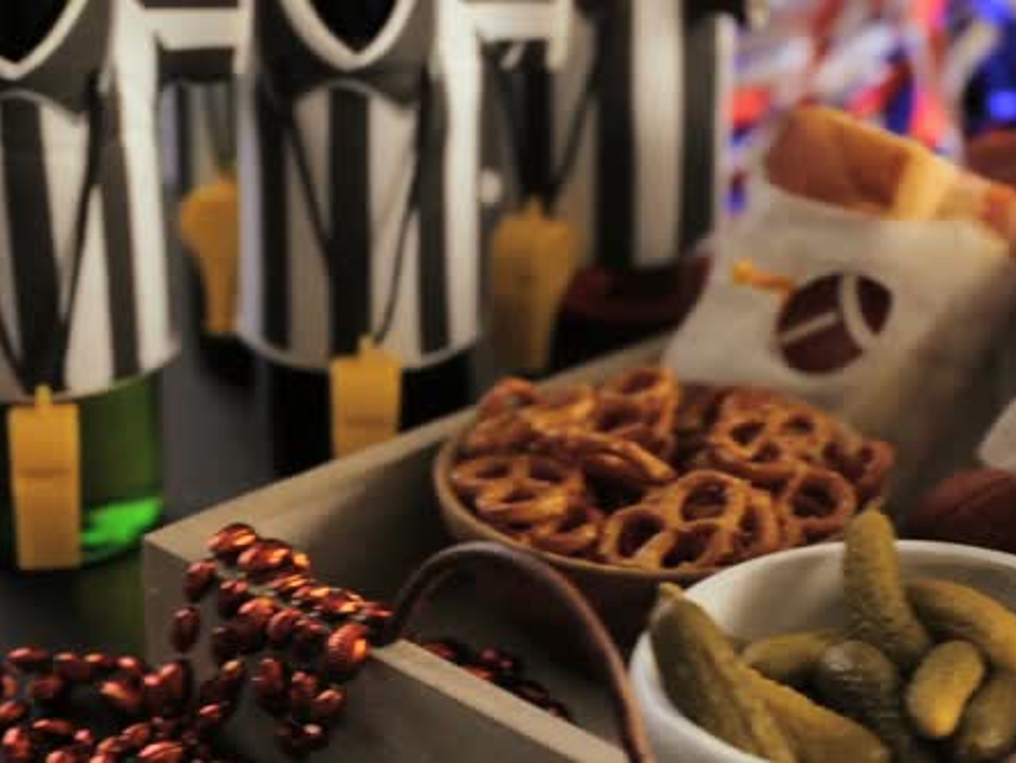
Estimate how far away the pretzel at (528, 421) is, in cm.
72.9
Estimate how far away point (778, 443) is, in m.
0.72
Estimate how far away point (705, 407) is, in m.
0.76
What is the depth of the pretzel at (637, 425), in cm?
73.5
